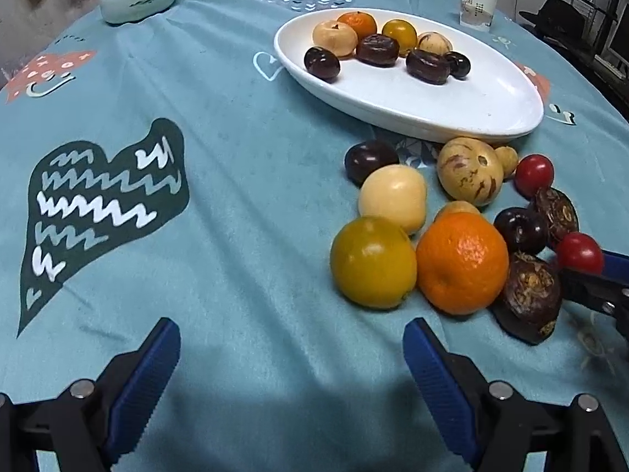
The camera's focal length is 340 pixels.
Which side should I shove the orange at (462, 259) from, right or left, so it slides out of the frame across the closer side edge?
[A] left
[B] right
A
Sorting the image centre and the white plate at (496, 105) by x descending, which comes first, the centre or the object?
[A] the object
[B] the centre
A
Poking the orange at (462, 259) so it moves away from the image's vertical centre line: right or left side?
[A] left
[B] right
A
